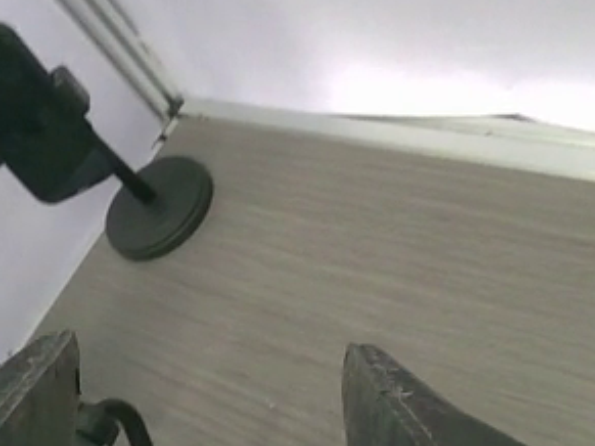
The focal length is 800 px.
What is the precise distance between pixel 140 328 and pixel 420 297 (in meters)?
0.244

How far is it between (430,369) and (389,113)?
0.894 ft

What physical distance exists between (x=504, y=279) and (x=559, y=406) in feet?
0.316

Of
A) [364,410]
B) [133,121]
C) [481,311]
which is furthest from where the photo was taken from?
[133,121]

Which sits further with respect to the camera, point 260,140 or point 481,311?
point 260,140

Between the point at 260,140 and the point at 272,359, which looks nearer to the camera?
the point at 272,359

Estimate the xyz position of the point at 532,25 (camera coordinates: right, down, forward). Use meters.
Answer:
(0.152, -0.128, 0.543)

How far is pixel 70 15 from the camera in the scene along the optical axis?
774 millimetres

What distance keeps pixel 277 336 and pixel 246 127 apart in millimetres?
241

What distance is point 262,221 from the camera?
2.211 feet

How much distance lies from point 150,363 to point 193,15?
1.055 feet

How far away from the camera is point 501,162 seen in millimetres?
601

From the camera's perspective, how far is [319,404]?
0.545 meters

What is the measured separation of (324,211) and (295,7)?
166mm

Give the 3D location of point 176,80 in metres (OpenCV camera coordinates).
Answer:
(-0.130, -0.151, 0.856)

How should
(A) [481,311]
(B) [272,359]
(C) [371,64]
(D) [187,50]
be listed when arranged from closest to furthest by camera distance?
(A) [481,311]
(B) [272,359]
(C) [371,64]
(D) [187,50]

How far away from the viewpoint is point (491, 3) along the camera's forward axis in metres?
0.545

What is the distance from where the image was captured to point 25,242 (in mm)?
787

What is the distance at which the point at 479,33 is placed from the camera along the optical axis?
0.577 m

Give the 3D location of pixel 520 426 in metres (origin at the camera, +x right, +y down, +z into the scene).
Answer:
(0.130, 0.119, 0.476)

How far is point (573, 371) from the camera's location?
0.482 m

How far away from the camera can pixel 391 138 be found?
0.673 m

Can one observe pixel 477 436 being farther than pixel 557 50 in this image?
No
